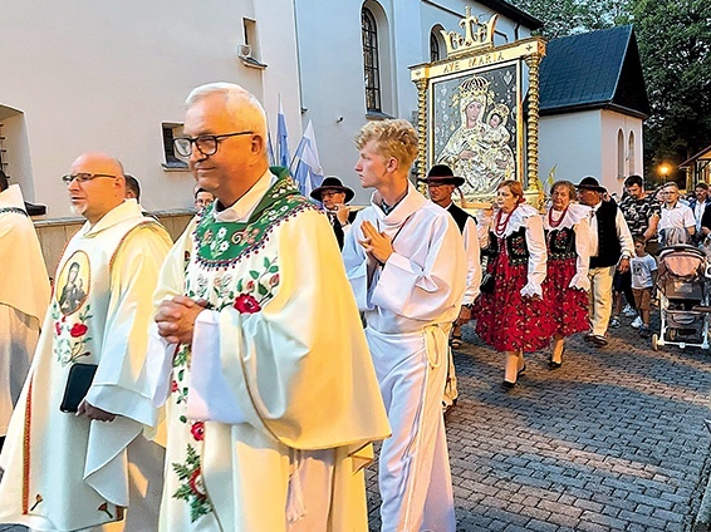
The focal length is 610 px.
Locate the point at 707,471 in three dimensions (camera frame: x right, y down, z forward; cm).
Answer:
(243, 141, 419)

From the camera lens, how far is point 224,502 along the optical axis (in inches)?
76.8

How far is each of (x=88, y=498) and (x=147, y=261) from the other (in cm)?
112

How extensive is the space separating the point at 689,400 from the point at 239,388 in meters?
5.20

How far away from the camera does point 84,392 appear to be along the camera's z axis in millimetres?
2781

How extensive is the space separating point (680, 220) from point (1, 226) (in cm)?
888

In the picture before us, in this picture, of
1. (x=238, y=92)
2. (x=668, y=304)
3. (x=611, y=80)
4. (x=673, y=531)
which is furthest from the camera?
(x=611, y=80)

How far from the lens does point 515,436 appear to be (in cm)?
494

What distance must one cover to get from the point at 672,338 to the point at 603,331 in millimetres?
818

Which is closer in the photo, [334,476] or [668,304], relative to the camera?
[334,476]

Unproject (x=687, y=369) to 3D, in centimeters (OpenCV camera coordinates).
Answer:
(363, 113, 662)

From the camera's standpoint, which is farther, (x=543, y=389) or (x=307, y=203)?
(x=543, y=389)

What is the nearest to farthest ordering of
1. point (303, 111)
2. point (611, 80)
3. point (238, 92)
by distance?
point (238, 92) < point (303, 111) < point (611, 80)

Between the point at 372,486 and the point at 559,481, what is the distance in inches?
49.6

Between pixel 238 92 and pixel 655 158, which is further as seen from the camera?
pixel 655 158

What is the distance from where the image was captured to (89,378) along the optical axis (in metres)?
2.80

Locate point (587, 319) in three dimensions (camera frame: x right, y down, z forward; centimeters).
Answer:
(268, 62, 701)

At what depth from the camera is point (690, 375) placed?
639 cm

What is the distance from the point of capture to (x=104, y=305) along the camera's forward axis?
2.99 metres

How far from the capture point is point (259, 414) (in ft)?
5.93

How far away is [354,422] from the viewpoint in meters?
1.95

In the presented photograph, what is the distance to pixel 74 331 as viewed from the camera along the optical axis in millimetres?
2972

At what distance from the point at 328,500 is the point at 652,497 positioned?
2694 mm
